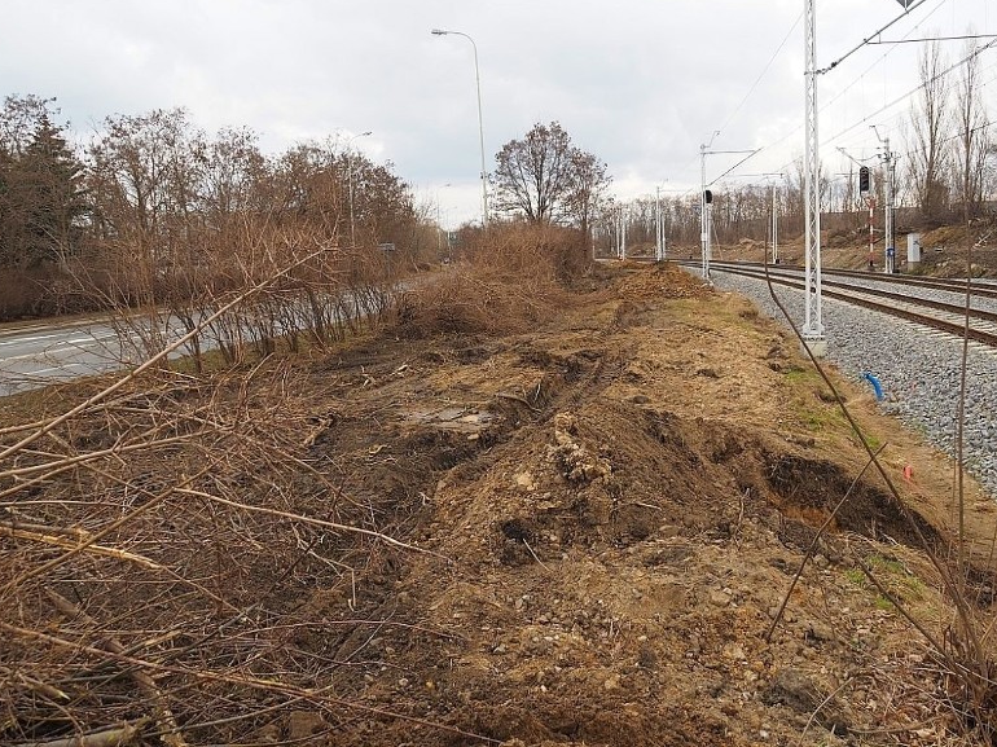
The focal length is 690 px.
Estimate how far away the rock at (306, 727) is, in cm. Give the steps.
Opposite edges: (288, 725), (325, 725)
Physical span ≈ 15.7 cm
Span in pixels = 325 - 288 = 37 px
Distance from the camera = focal length · physical span / span in pixels = 690 · 15.7 / 37 = 292.8 cm
